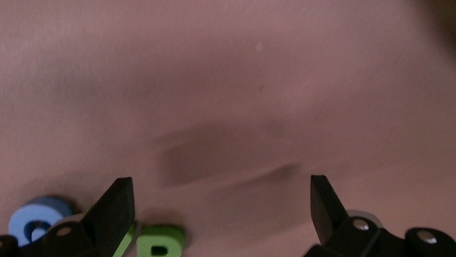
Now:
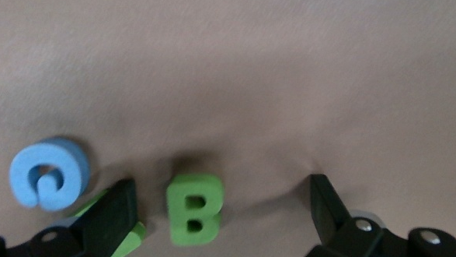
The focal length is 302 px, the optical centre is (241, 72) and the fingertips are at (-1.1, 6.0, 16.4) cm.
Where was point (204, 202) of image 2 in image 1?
[166, 252]
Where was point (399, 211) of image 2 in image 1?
out of view
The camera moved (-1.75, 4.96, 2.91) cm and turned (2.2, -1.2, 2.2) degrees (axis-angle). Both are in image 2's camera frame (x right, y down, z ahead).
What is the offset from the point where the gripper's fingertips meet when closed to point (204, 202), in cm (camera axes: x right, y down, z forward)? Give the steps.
In image 1: (166, 252)
Lens distortion: small
Without the rotation = (166, 252) rotated by (-2.2, 1.2, -2.2) degrees = (178, 270)
Parallax in y = 270 - 202 = 68 px
Pixels from centre = 270 - 72 = 198 px
Depth = (focal length * move down - pixels from centre * move ahead) / parallax = (302 * 4.96 - 198 * 2.91) / 68 = (1497.92 - 576.18) / 68 = 921.74 / 68 = 13.6 cm
Right of the camera = (x - centre x) * depth / focal length = (204 - 241) * 13.6 / 302 = -1.7 cm
Down from the camera = (y - centre y) * depth / focal length = (202 - 72) * 13.6 / 302 = 5.9 cm
Offset = (right, down, depth) - fingertips = (-1.7, 5.9, 13.6) - (-1.1, 6.0, 16.4) = (-0.6, -0.1, -2.8) cm
Between the fingers? maybe
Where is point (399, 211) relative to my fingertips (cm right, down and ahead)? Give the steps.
In image 1: out of view, so can't triangulate
Depth ~ 14.6 cm
Right of the camera = (x - centre x) * depth / focal length = (399 - 241) * 14.6 / 302 = 7.6 cm
Down from the camera = (y - centre y) * depth / focal length = (211 - 72) * 14.6 / 302 = 6.7 cm
Offset = (right, down, depth) - fingertips = (7.6, 6.7, 14.6) - (-1.1, 6.0, 16.4) = (8.7, 0.7, -1.8) cm
Between the fingers? no
